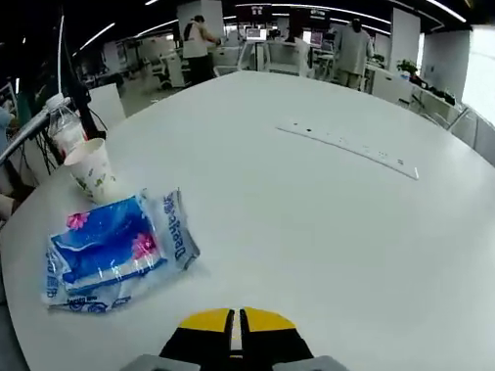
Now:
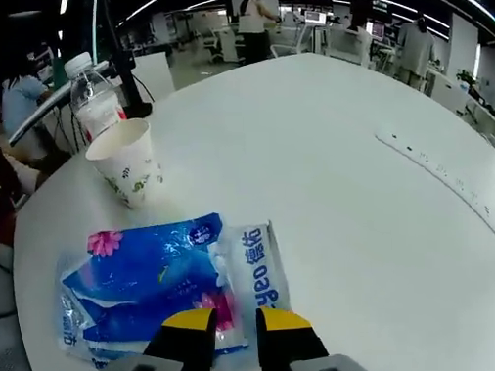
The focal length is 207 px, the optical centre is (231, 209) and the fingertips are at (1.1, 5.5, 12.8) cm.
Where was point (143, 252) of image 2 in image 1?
[102, 218]
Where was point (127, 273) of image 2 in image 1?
[92, 232]
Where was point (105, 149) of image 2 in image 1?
[76, 157]
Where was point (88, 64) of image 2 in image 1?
[61, 101]
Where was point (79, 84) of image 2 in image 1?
[56, 115]
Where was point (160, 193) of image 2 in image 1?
[114, 190]
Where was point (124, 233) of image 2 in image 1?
[91, 212]
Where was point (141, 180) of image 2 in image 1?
[100, 178]
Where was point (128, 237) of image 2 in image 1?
[93, 213]
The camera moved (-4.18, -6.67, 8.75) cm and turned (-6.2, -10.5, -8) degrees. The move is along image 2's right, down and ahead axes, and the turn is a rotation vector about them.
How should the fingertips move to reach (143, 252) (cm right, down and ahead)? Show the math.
Same point in image 1: (102, 218)
Lens distortion: large, but it has little effect on this depth
Corrected for the turn = (102, 218) rotated by (6.2, 10.5, 8) degrees = (151, 182)
Shift in y = 182 - 252 = -70 px
Pixels from centre = 182 - 209 = -27 px
Depth = (focal length × move down - pixels from centre × move ahead) / shift = (207 × (-6.67) - (-27) × 8.75) / (-70) = (-1380.69 - (-236.25)) / (-70) = -1144.44 / (-70) = 16.3 cm
Right of the camera ≈ -7.5 cm
Down from the camera ≈ 3.6 cm
Offset = (right, down, depth) - fingertips = (-7.5, 3.6, 16.3) - (1.1, 5.5, 12.8) = (-8.6, -1.9, 3.5) cm
Between the fingers? no
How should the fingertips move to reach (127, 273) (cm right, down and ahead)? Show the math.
Same point in image 1: (92, 232)
Lens distortion: too large to triangulate
Depth by eye ≈ 14.0 cm
Right of the camera ≈ -8.0 cm
Down from the camera ≈ 5.0 cm
Offset = (right, down, depth) - fingertips = (-8.0, 5.0, 14.0) - (1.1, 5.5, 12.8) = (-9.1, -0.5, 1.2) cm
Between the fingers? no
